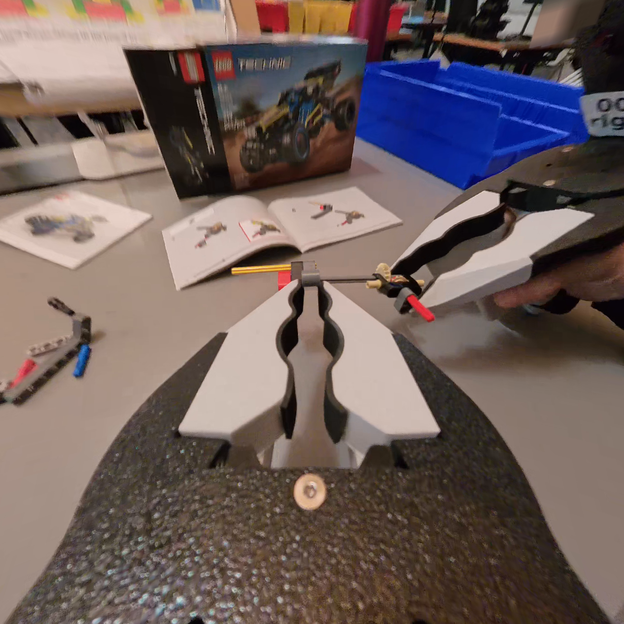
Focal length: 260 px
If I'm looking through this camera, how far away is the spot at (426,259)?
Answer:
Roughly 18.6cm from the viewpoint.
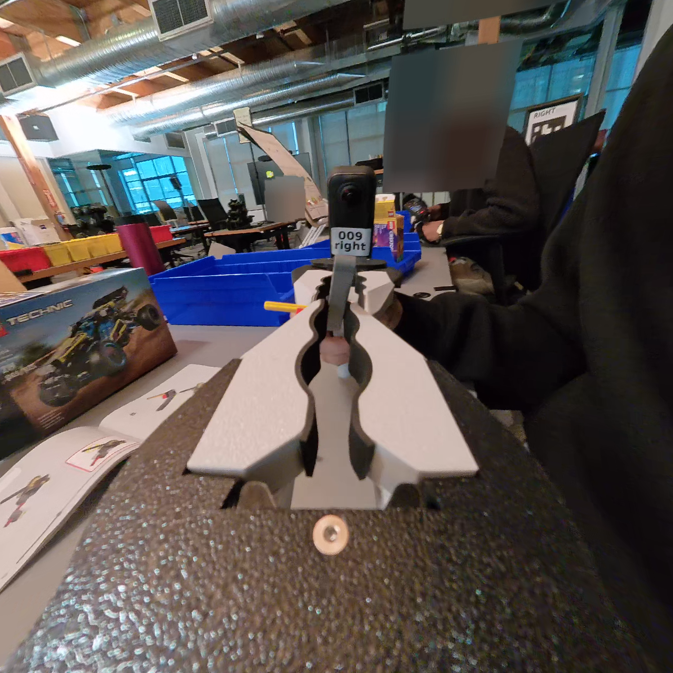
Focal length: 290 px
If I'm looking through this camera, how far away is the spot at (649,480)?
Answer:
Roughly 16.6cm from the viewpoint.
